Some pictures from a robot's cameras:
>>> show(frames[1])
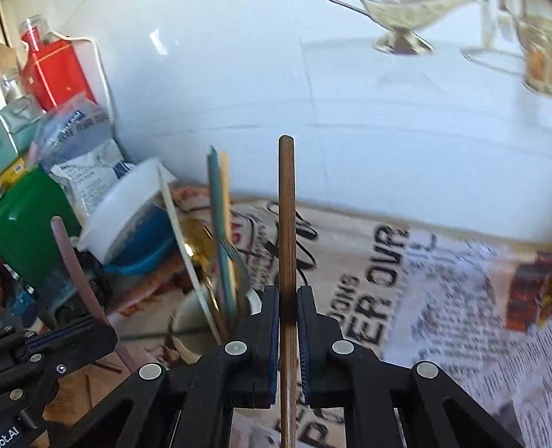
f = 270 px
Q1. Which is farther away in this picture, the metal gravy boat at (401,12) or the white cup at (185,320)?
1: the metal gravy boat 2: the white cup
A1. 2

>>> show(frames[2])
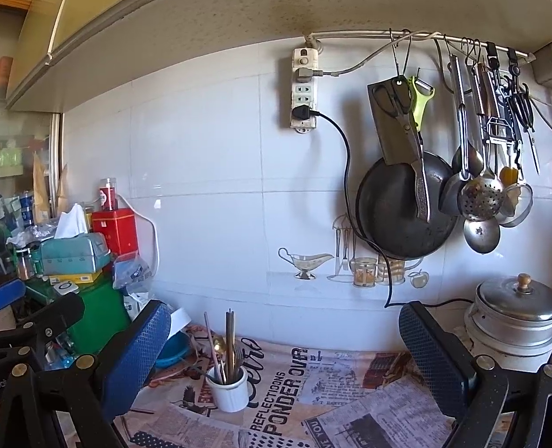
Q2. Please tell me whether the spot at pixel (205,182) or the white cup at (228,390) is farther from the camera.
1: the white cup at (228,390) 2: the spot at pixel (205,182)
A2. 2

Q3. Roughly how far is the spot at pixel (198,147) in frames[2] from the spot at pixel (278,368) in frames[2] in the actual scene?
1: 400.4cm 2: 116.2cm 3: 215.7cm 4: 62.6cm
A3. 4

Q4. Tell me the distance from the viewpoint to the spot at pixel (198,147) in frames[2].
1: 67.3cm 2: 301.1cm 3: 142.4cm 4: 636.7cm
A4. 1

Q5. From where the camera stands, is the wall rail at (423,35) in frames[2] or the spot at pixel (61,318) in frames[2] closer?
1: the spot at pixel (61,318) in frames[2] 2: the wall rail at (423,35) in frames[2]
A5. 1

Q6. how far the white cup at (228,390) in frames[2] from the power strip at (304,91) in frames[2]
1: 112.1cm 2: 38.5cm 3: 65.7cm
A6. 3

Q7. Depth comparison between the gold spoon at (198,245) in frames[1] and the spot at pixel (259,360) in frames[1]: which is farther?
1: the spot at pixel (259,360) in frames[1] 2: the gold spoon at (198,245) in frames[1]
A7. 2

